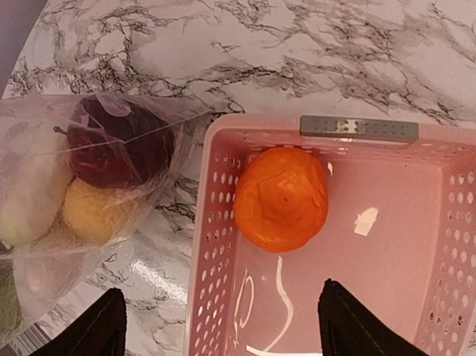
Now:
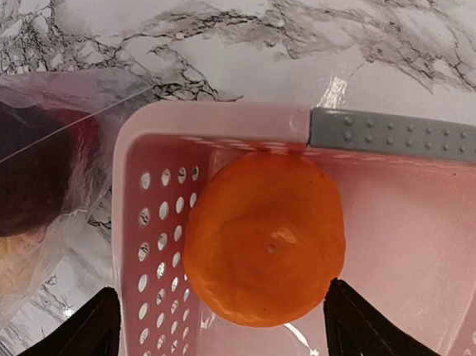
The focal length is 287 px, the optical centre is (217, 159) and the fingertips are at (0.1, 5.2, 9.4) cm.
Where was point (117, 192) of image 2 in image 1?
[205, 159]
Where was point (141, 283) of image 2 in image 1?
[209, 218]
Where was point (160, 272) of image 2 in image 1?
[218, 217]
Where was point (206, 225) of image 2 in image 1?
[248, 183]
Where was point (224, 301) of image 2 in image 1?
[257, 228]
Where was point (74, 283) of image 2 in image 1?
[133, 257]
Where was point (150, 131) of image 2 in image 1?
[225, 127]
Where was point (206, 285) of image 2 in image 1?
[247, 218]
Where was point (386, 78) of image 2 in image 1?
[356, 107]
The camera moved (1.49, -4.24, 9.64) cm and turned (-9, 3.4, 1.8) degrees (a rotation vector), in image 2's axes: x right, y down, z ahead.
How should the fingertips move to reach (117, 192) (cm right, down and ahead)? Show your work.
In image 1: (205, 159)
Lens distortion: small
Without the rotation = (205, 159) rotated by (9, -3.4, -1.8) degrees = (187, 114)
Shift in y = 114 − 192 = -78 px
Pixels from centre = 114 − 159 = -45 px
Depth = (focal length × move down − pixels from centre × move ahead) ÷ shift = (287 × (-4.24) − (-45) × 9.64) ÷ (-78) = (-1216.88 − (-433.8)) ÷ (-78) = -783.08 ÷ (-78) = 10.0 cm
Right of the camera ≈ -3.7 cm
Down from the camera ≈ 1.2 cm
Offset = (right, down, depth) − fingertips = (-3.7, 1.2, 10.0) − (0.1, 5.2, 9.4) = (-3.8, -4.0, 0.6) cm
Would closing now pinch that exact spot? no
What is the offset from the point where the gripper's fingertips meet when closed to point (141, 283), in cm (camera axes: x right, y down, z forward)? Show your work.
In image 1: (209, 218)
Lens distortion: too large to triangulate
Depth by eye ≈ 11.0 cm
Right of the camera ≈ -3.2 cm
Down from the camera ≈ 5.2 cm
Offset = (right, down, depth) − fingertips = (-3.2, 5.2, 11.0) − (0.1, 5.2, 9.4) = (-3.3, 0.0, 1.6) cm
Would closing now pinch that exact spot? maybe
